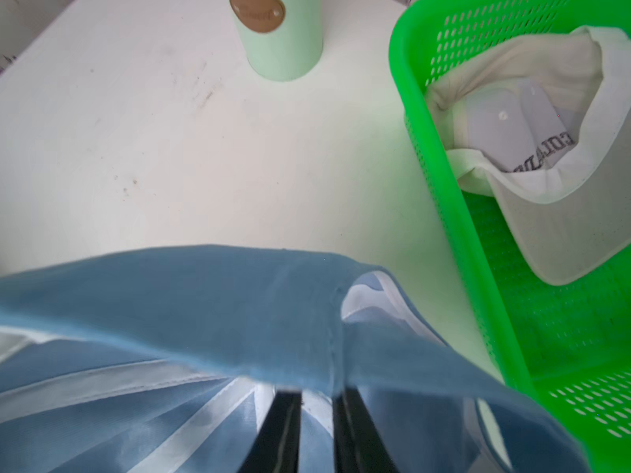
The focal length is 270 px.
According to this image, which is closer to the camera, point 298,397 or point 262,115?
point 298,397

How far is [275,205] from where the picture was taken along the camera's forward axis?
0.313m

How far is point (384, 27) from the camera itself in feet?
1.167

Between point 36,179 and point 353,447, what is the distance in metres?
0.484

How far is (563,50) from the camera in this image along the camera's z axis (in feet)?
0.897

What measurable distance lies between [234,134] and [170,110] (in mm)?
99

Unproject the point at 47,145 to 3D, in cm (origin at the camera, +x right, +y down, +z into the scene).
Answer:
(-36.5, -11.6, 35.5)

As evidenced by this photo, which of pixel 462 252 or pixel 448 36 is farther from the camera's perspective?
pixel 448 36

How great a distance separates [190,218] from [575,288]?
41.6 centimetres

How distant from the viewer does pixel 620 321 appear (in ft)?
0.850

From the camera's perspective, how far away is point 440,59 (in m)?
0.286

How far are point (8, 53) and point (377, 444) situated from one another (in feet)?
2.296

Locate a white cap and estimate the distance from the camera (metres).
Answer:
(586, 196), 0.261 metres

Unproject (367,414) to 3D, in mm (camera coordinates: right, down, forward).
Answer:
(14, 46, 74)

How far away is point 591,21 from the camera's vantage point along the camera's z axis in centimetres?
27.0

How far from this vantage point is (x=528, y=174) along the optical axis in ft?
0.820

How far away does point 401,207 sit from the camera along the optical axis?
0.989ft

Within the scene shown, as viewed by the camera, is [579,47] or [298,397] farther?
[579,47]
